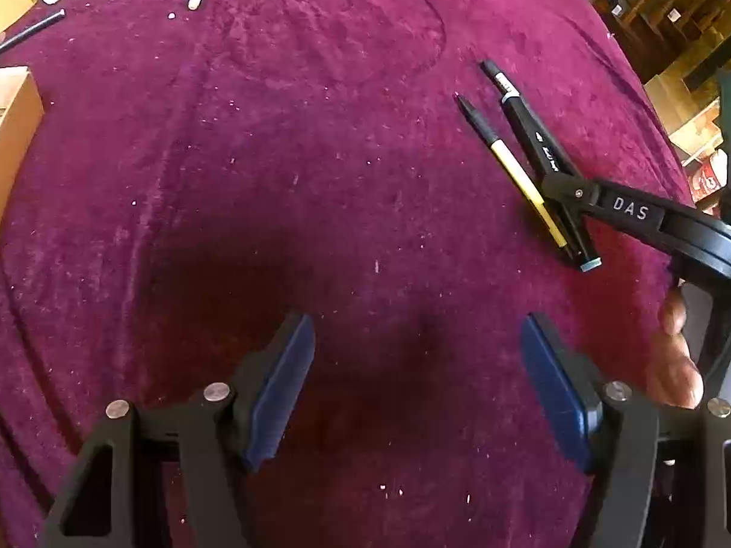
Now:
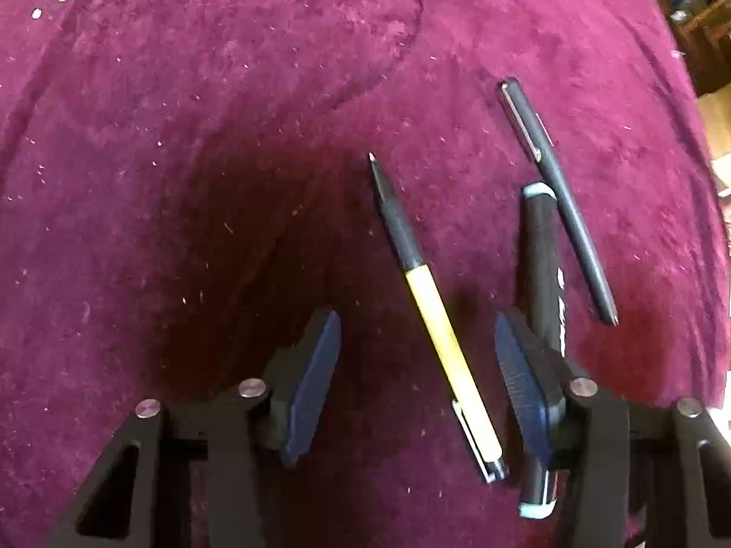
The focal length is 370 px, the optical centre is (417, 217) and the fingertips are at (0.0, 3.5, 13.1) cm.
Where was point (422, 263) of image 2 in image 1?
[497, 139]
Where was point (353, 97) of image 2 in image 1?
[426, 70]
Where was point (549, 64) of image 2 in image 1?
[522, 50]
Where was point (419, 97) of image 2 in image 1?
[459, 69]
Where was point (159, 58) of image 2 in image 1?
[304, 45]
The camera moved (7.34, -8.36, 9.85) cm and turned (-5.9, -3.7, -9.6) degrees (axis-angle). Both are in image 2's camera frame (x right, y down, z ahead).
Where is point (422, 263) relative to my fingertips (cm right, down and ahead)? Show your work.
In image 1: (497, 139)
Lens distortion: small
Without the rotation = (497, 139) rotated by (5.9, 3.7, 9.6) degrees = (541, 114)
Disparity in y = 114 − 263 = -149 px
Pixels from centre = 114 − 217 = -103 px
Depth = (focal length × move down − pixels from centre × move ahead) / disparity = (370 × (-8.36) − (-103) × 9.85) / (-149) = (-3093.2 − (-1014.55)) / (-149) = -2078.65 / (-149) = 14.0 cm
Right of the camera = (x − centre x) × depth / focal length = (422 − 417) × 14.0 / 370 = 0.2 cm
Down from the camera = (y − centre y) × depth / focal length = (263 − 217) × 14.0 / 370 = 1.7 cm
From the fingertips = (right, down, depth) − fingertips = (0.2, 1.7, 14.0) − (0.0, 3.5, 13.1) = (0.2, -1.8, 0.9) cm
Between the fingers? maybe
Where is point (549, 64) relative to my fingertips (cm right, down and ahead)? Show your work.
In image 1: (522, 50)
Lens distortion: too large to triangulate
Estimated depth ≈ 22.0 cm
Right of the camera ≈ 8.8 cm
Down from the camera ≈ -10.2 cm
From the fingertips = (right, down, depth) − fingertips = (8.8, -10.2, 22.0) − (0.0, 3.5, 13.1) = (8.8, -13.7, 8.9) cm
Between the fingers? no
